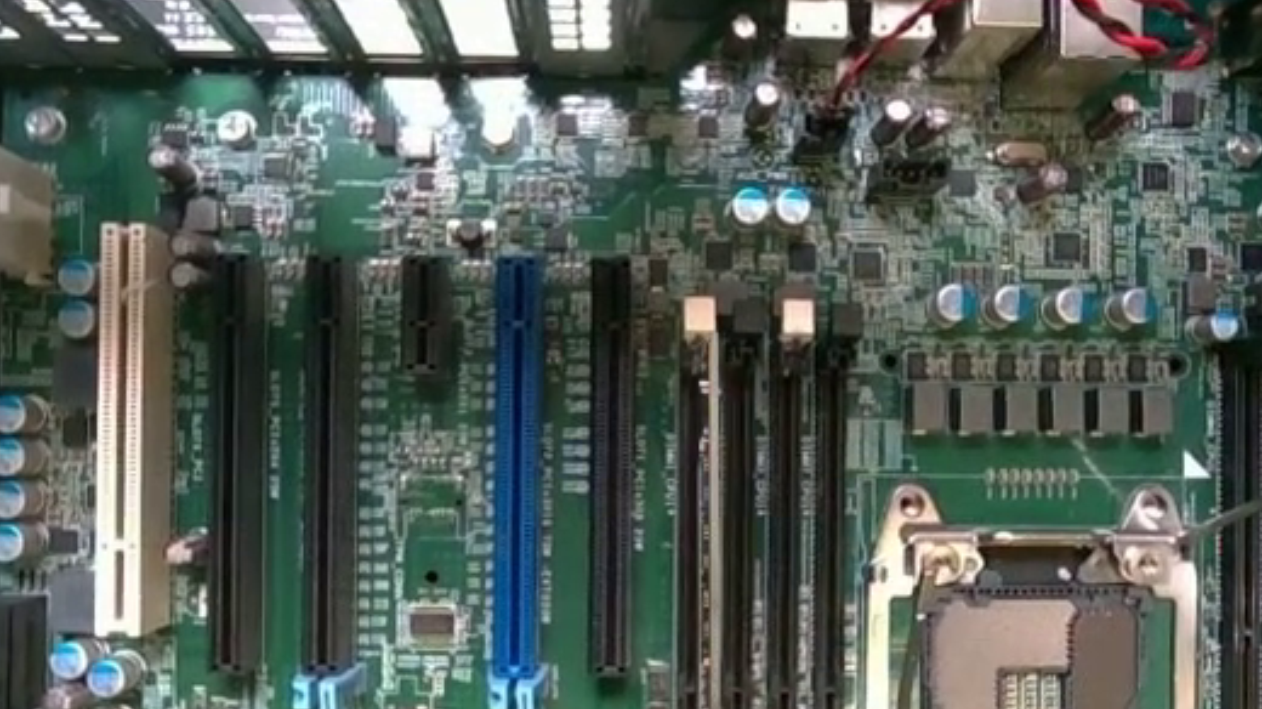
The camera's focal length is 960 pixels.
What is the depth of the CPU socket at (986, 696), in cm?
22.2
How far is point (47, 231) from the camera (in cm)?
20.7
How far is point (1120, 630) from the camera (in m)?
0.215
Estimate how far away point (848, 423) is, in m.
0.216
